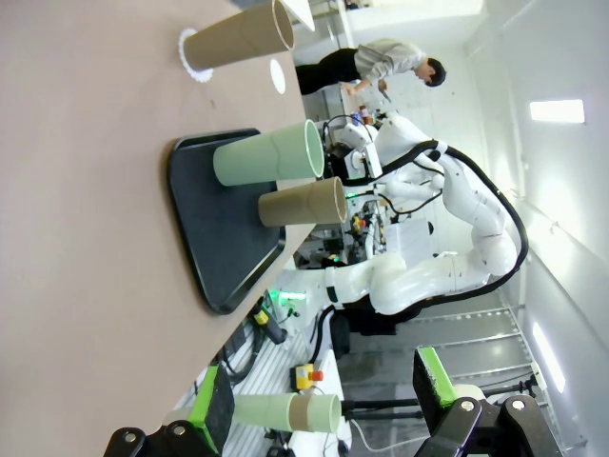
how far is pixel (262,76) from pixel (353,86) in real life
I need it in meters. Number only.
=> 1.75
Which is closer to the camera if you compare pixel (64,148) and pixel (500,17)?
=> pixel (64,148)
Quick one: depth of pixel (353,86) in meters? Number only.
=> 2.31
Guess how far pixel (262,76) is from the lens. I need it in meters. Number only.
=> 0.76
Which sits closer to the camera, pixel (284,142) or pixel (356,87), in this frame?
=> pixel (284,142)
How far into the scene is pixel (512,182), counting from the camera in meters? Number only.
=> 3.67
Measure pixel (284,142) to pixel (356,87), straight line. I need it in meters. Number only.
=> 2.05
